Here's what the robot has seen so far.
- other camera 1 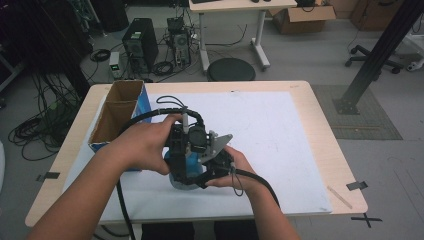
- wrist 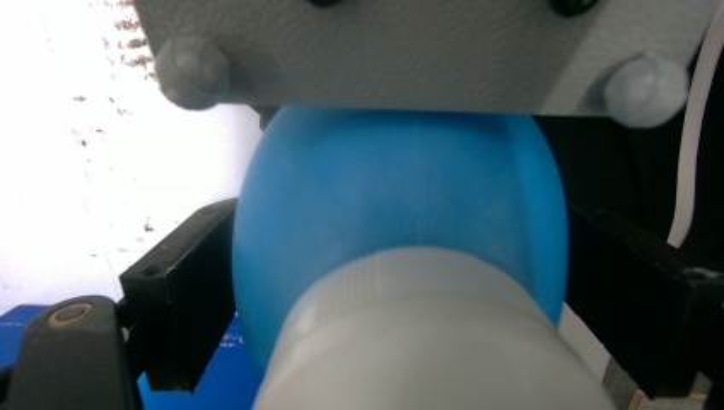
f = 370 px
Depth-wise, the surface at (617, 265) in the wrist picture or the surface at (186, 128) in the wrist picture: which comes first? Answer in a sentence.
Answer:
From the camera's viewpoint, the closer of the surface at (617, 265) in the wrist picture and the surface at (186, 128) in the wrist picture is the surface at (617, 265) in the wrist picture.
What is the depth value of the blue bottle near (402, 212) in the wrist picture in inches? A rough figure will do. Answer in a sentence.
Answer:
The blue bottle near (402, 212) in the wrist picture appears at a camera distance of 3 inches.
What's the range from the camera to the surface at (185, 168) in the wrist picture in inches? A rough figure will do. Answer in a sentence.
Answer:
The estimated depth of the surface at (185, 168) in the wrist picture from the camera is 11 inches.
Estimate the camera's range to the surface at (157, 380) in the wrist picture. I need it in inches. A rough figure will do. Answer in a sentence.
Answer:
Looking through the camera, the surface at (157, 380) in the wrist picture is about 3 inches away.
